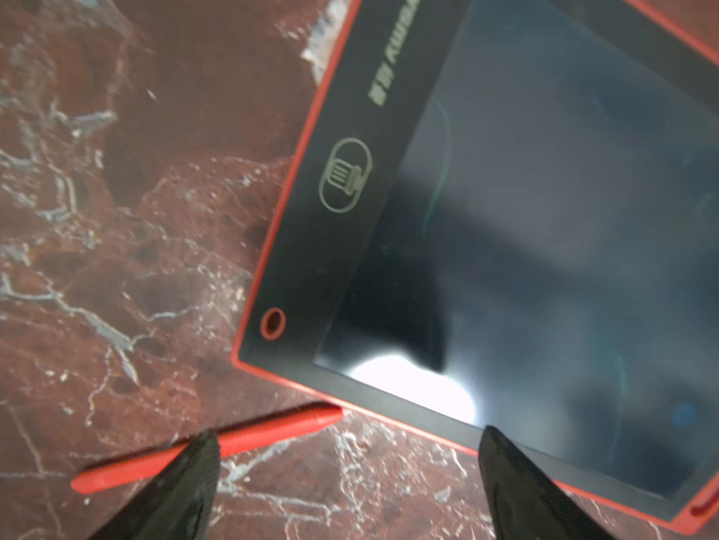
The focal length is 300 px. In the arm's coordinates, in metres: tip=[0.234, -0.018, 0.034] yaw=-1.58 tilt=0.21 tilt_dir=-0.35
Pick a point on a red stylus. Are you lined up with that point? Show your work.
Red stylus: at (320, 415)
Going straight down, the gripper lands at: (344, 398)
Offset right in the image ≈ -0.009 m
Offset up in the image ≈ -0.008 m
Image right, in the arm's axes = (cos(yaw), sin(yaw)) = (cos(-1.58), sin(-1.58)) = (-0.009, -1.000)
Image up, in the arm's axes = (-sin(yaw), cos(yaw)) = (1.000, -0.009)
Move = offset right × image right + offset up × image up = -0.009 × (-0.009, -1.000) + (-0.008) × (1.000, -0.009) = (-0.008, 0.009) m
New position = tip + move = (0.234, -0.018) + (-0.008, 0.009) = (0.226, -0.009) m
Length of the move = √((-0.008)² + 0.009²) = 0.012 m
Lined up (within 0.02 m)? 0.012 < 0.02, so yes
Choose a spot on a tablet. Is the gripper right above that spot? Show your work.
Tablet: at (521, 261)
Going straight down, the gripper lands at: (344, 398)
Offset right in the image ≈ 0.059 m
Offset up in the image ≈ 0.050 m
Image right, in the arm's axes = (cos(yaw), sin(yaw)) = (cos(-1.58), sin(-1.58)) = (-0.009, -1.000)
Image up, in the arm's axes = (-sin(yaw), cos(yaw)) = (1.000, -0.009)
Move = offset right × image right + offset up × image up = 0.059 × (-0.009, -1.000) + 0.050 × (1.000, -0.009) = (0.049, -0.059) m
New position = tip + move = (0.234, -0.018) + (0.049, -0.059) = (0.283, -0.077) m
Length of the move = √(0.049² + (-0.059)²) = 0.077 m
Lined up (within 0.02 m)? 0.077 ≥ 0.02, so no
